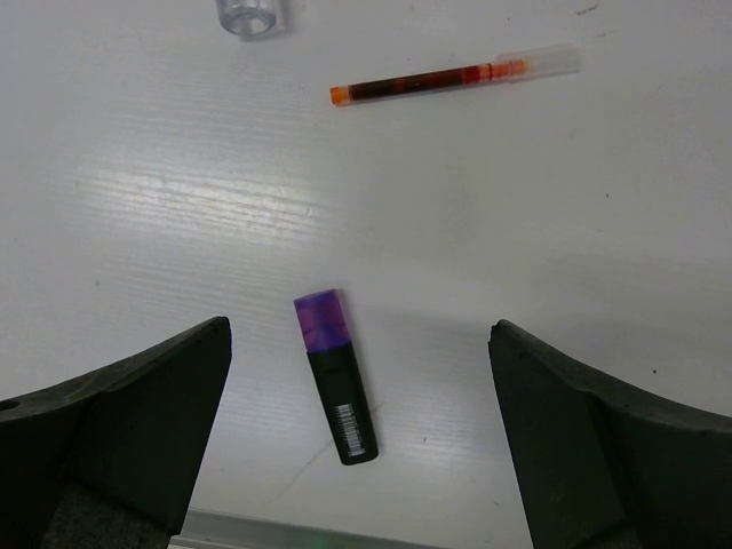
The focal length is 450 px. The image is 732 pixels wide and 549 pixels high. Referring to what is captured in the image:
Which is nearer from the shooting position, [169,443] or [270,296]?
[169,443]

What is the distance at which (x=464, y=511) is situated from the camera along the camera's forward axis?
27.5 cm

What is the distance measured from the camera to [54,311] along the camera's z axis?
0.925 feet

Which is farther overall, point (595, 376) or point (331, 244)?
point (331, 244)

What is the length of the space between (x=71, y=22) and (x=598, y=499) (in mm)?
351

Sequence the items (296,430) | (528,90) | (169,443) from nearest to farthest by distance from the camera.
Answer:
(169,443) < (528,90) < (296,430)

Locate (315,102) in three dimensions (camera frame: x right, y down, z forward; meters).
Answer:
(-0.036, -0.100, 0.264)

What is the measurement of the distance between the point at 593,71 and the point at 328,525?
316 mm

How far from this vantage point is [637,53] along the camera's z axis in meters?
0.25

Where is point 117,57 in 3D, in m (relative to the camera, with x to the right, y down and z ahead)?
(-0.157, -0.130, 0.269)

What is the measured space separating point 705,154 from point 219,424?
33.1 cm

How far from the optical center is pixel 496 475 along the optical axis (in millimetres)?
272

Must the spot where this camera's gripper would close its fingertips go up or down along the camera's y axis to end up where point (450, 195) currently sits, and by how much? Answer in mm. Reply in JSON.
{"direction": "up", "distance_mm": 64}

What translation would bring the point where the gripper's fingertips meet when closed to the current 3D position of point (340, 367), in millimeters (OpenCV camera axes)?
(-15, 37, 111)

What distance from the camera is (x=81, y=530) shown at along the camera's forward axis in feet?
0.25

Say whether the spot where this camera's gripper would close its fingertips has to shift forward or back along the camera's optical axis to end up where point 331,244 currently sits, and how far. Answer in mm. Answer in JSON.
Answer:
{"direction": "forward", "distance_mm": 120}

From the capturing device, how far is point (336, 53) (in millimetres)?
262

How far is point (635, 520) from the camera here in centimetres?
6.7

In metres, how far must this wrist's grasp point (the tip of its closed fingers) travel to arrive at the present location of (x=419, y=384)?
0.14

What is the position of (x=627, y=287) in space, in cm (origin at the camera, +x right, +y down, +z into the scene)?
(14.7, 1.0, 26.0)

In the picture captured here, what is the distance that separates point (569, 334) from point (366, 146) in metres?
0.16

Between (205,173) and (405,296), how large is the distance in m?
0.14

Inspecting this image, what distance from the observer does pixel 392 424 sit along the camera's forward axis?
27.4 centimetres

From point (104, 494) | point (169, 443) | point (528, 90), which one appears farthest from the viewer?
point (528, 90)

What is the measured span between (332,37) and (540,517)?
0.26 m

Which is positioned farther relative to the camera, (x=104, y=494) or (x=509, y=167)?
(x=509, y=167)

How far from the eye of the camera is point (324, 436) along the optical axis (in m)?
0.28
